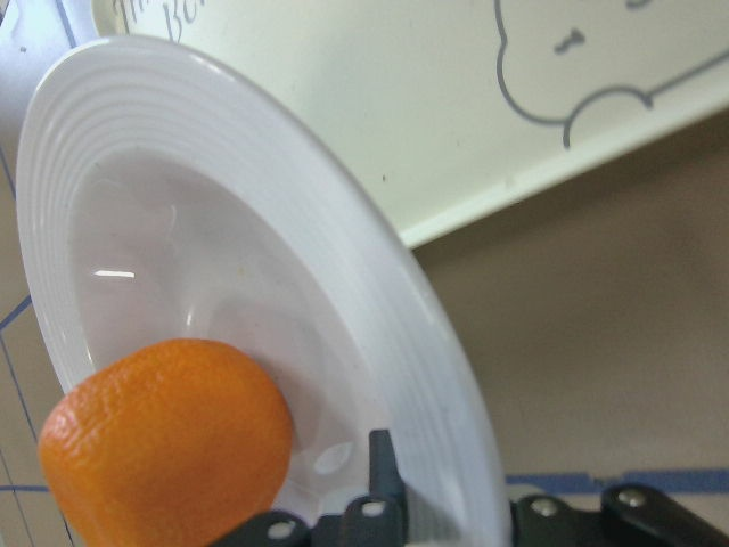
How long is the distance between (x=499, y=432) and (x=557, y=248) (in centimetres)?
9.0

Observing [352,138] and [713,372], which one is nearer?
[713,372]

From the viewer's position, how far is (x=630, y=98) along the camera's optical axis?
17.6cm

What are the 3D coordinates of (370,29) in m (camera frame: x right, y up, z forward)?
(0.002, 0.108, 0.234)

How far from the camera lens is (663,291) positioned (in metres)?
0.18

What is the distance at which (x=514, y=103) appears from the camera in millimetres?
201

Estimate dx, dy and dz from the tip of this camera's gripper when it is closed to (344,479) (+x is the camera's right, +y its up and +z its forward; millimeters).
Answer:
(-20, -15, 27)

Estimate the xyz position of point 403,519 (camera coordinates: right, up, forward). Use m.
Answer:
(0.008, -0.054, 0.116)

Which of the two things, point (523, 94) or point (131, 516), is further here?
point (523, 94)

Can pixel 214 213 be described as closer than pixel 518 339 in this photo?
Yes

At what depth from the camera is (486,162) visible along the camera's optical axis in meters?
0.21

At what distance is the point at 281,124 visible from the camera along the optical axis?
11.2cm

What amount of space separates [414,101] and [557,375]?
0.425 ft

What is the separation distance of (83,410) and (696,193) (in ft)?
0.66

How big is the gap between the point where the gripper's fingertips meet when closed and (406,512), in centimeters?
4.6

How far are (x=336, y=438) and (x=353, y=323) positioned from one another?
88mm

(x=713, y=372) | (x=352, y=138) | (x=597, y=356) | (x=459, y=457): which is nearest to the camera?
(x=459, y=457)

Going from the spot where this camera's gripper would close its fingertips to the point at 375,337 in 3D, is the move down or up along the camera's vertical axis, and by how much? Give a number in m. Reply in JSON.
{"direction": "up", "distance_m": 0.044}

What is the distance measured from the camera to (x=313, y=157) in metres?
0.11

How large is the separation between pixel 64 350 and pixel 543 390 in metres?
0.20

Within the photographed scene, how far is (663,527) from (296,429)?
0.422 feet

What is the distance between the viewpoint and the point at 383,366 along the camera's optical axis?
111mm

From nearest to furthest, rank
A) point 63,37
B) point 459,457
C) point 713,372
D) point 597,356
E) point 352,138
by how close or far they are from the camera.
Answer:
point 459,457
point 713,372
point 597,356
point 352,138
point 63,37

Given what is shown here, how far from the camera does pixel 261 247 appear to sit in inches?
6.63

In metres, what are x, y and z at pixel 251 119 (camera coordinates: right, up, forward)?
(-0.025, 0.034, 0.116)

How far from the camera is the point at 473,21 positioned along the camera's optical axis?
20.4 centimetres

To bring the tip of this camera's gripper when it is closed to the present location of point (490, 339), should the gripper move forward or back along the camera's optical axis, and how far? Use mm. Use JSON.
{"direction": "forward", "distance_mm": 71}
